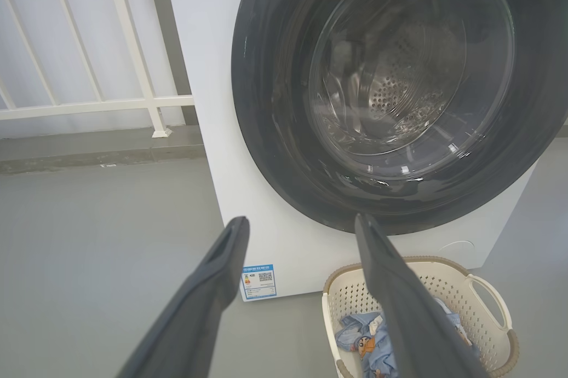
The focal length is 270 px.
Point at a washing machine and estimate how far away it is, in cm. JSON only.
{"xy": [386, 91], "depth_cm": 43.1}
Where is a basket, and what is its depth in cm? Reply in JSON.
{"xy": [447, 280], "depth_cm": 53.2}
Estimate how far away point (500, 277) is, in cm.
65.3
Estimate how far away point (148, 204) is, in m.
0.86
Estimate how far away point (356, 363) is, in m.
0.49
